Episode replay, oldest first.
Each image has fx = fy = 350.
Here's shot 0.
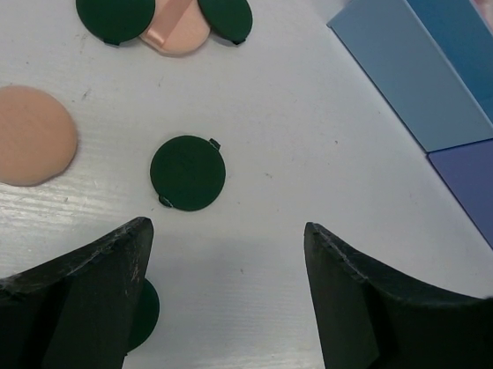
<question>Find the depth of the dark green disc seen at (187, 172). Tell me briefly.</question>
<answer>Roughly 0.242 metres.</answer>
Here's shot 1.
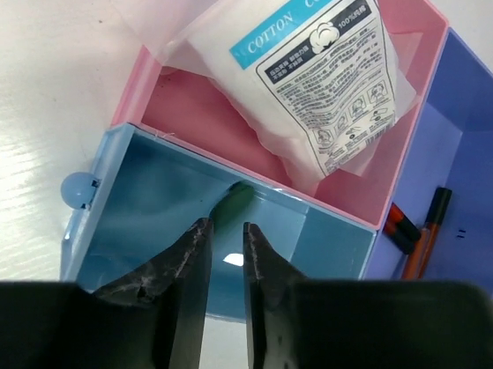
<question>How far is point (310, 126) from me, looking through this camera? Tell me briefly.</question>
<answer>The camera is 0.181 metres from point (310, 126).</answer>
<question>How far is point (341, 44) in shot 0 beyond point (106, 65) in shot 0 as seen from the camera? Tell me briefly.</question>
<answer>Depth difference is 0.095 metres.</answer>
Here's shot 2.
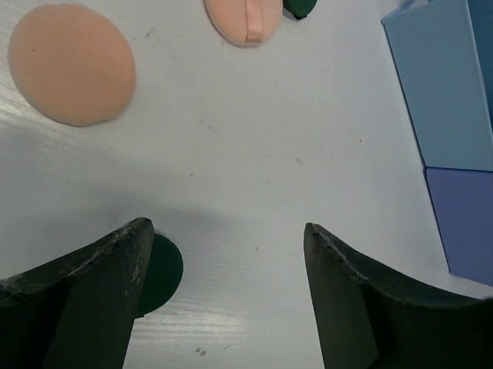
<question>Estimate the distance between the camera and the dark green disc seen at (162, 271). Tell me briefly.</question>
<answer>Approximately 0.214 metres.</answer>
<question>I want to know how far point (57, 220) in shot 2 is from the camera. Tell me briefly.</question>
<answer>About 0.182 metres.</answer>
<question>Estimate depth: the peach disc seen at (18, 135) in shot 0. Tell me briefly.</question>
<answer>0.197 metres, roughly.</answer>
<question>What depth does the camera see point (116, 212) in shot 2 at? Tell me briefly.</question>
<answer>That's 0.199 metres.</answer>
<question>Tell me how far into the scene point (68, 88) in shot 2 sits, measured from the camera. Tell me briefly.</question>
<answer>Around 0.170 metres.</answer>
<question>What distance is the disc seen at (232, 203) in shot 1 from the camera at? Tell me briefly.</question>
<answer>0.245 metres or so.</answer>
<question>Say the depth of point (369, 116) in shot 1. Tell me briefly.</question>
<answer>It's about 0.192 metres away.</answer>
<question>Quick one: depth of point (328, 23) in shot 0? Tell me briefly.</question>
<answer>Approximately 0.322 metres.</answer>
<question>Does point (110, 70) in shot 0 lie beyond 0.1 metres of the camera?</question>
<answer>Yes</answer>
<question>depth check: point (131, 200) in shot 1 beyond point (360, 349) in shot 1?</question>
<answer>Yes</answer>
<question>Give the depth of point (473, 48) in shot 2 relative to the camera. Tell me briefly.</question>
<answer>The camera is 0.279 metres from point (473, 48) in shot 2.</answer>
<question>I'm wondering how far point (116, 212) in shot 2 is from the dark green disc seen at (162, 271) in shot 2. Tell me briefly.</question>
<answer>Roughly 0.047 metres.</answer>
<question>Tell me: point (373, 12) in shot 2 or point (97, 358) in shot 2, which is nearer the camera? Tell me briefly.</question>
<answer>That would be point (97, 358) in shot 2.</answer>
